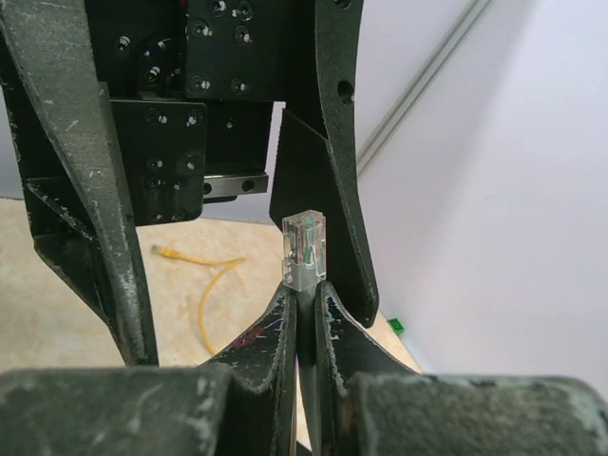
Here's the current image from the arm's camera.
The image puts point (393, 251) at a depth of 91.9 cm.
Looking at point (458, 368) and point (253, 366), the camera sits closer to point (253, 366).
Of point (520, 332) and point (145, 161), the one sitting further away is point (520, 332).
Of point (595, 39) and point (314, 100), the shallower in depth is point (314, 100).
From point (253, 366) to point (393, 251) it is 87.2 cm.
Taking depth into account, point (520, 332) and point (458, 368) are 14.4 cm apart.
